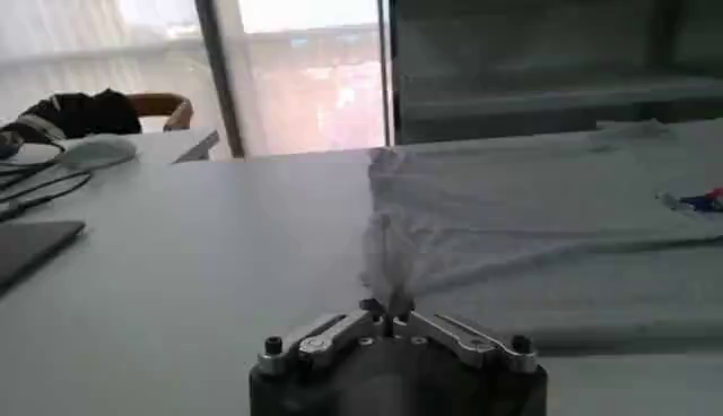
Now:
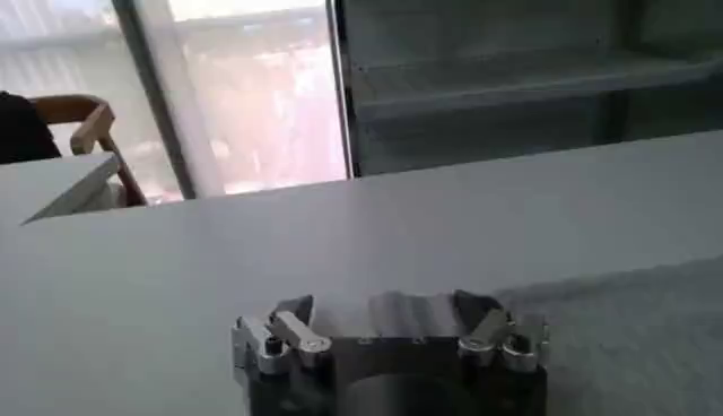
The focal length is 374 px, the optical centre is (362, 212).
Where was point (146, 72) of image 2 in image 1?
[220, 76]
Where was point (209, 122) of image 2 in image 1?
[269, 121]
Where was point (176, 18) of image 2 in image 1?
[246, 31]
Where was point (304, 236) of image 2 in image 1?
[367, 172]
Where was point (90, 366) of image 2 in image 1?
[243, 222]
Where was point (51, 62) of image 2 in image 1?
[145, 66]
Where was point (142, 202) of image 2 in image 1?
hidden
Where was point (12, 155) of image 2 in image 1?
hidden
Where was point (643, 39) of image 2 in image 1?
[676, 58]
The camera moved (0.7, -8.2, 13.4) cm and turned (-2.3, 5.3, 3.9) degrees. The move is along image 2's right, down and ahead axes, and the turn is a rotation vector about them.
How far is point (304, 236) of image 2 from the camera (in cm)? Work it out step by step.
Match in image 1: (367, 172)
Lens distortion: small
With the camera's turn undone = (367, 172) rotated by (2.3, -5.3, -3.9) degrees = (329, 158)
Shift in y = 158 - 236 = -78 px
Pixels from centre = 158 - 212 = -54 px
Depth = (focal length * move down - pixels from centre * move ahead) / shift = (374 * (-8.2) - (-54) * 13.4) / (-78) = (-3066.8 - (-723.6)) / (-78) = -2343.2 / (-78) = 30.0 cm
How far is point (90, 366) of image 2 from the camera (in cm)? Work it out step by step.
Match in image 1: (243, 222)
Lens distortion: small
With the camera's turn undone = (243, 222) rotated by (2.3, -5.3, -3.9) degrees = (204, 217)
Shift in y = 217 - 366 = -149 px
Pixels from centre = 217 - 212 = 5 px
Depth = (focal length * move down - pixels from centre * move ahead) / shift = (374 * (-8.2) - 5 * 13.4) / (-149) = (-3066.8 - 67) / (-149) = -3133.8 / (-149) = 21.0 cm
